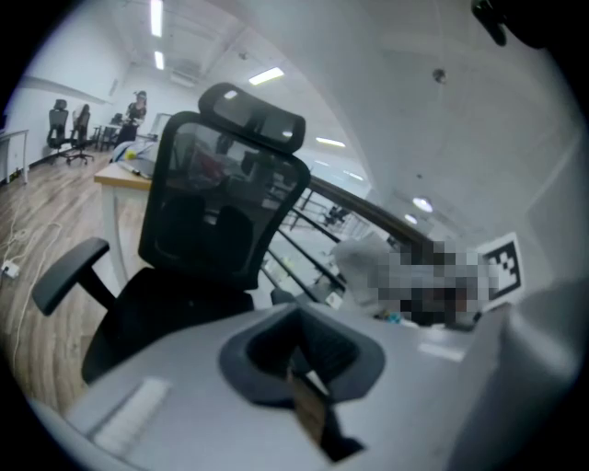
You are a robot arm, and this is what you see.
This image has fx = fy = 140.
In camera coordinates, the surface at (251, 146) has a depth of 38.1 cm.
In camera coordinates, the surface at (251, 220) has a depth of 44.4 cm.
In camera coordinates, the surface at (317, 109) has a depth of 270.0 cm.
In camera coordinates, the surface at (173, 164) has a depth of 30.7 cm.
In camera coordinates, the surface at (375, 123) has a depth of 154.3 cm.
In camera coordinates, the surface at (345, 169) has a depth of 438.9 cm.
